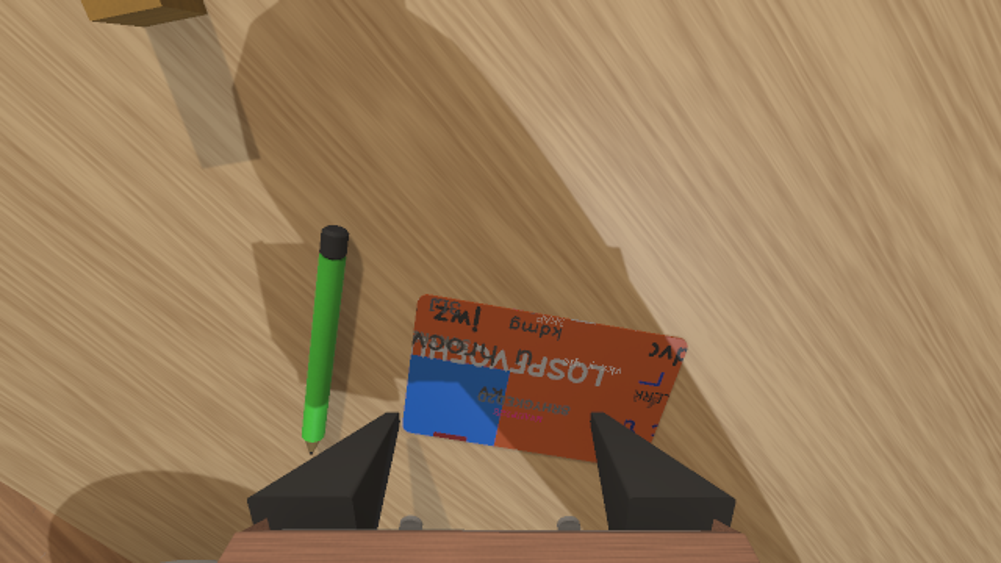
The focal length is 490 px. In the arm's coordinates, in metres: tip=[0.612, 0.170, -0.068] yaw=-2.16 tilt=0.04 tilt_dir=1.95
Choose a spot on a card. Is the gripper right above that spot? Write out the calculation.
Card: pixel (532, 377)
Spot straight below the gripper: (495, 405)
Offset right in the image ≈ 0.012 m
Offset up in the image ≈ 0.011 m
Image right, in the arm's axes = (cos(yaw), sin(yaw)) = (cos(-2.16), sin(-2.16)) = (-0.556, -0.831)
Image up, in the arm's axes = (-sin(yaw), cos(yaw)) = (0.831, -0.556)
Move = offset right · image right + offset up · image up = 0.012 · (-0.556, -0.831) + 0.011 · (0.831, -0.556) = (0.002, -0.016) m
New position = tip + move = (0.612, 0.170) + (0.002, -0.016) = (0.614, 0.154) m
Length of the move = √(0.002² + (-0.016)²) = 0.016 m
Lined up (within 0.02 m)? 0.016 < 0.02, so yes
